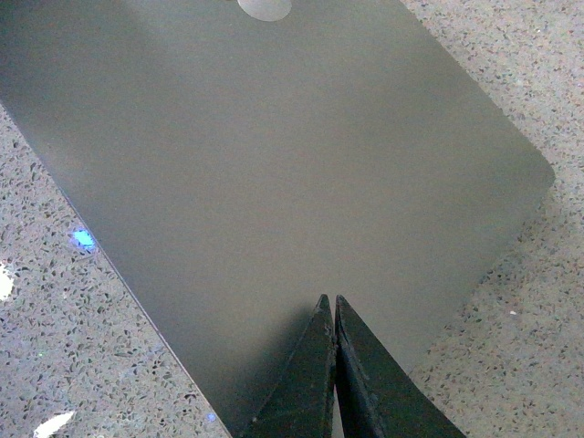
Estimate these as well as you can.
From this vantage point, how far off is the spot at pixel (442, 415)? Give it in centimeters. About 6.2 cm
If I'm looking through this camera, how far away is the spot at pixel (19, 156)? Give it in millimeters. About 187 mm
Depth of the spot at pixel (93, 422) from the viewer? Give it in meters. About 0.163 m
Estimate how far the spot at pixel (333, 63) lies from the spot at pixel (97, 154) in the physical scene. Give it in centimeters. About 9.7 cm
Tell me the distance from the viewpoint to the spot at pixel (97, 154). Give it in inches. About 4.1 in
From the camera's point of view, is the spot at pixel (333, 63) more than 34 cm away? No
